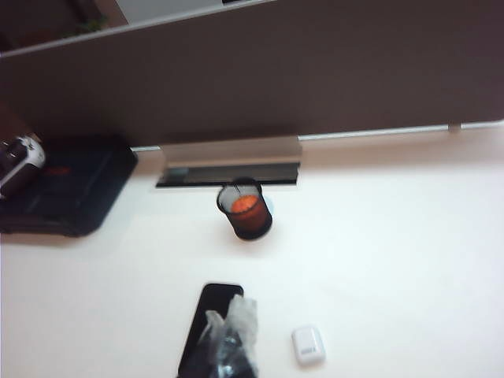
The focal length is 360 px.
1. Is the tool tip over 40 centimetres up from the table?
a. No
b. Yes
b
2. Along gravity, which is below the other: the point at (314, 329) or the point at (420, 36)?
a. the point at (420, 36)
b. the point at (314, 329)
b
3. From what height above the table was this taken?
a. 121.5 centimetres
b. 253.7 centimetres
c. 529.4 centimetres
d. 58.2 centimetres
d
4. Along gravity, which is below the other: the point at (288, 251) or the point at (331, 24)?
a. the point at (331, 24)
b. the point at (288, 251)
b
